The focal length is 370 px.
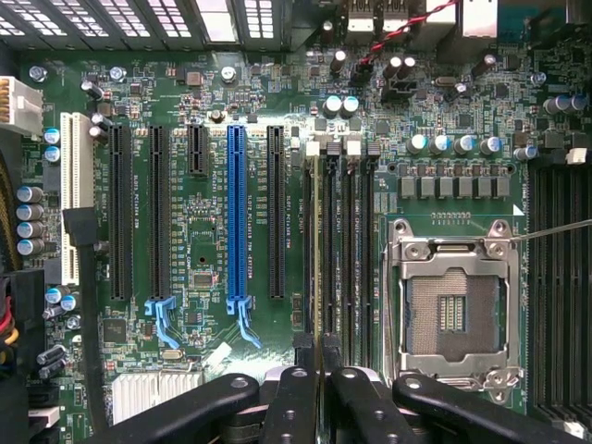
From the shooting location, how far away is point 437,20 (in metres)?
0.171

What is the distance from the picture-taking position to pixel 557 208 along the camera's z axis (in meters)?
0.199

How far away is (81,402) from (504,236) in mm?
247

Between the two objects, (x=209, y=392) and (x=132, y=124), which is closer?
(x=209, y=392)

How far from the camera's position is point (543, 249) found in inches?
7.85

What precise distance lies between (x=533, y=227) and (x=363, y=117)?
0.111 metres

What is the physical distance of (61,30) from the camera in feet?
0.573

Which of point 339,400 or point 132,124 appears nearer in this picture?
point 339,400

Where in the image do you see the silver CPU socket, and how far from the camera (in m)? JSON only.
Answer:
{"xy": [455, 311], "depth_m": 0.197}

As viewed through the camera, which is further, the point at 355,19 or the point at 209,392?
the point at 355,19

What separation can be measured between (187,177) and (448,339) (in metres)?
0.166

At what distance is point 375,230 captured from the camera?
0.197 metres

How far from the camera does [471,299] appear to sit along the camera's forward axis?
197mm

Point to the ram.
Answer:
[317,240]

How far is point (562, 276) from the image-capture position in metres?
0.200

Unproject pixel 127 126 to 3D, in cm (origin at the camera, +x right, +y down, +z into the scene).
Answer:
(-8.8, -5.3, 19.1)

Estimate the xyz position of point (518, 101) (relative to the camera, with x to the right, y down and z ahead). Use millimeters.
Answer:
(124, -70, 200)

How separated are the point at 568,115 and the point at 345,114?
12.6 centimetres

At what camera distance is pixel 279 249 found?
7.60 inches
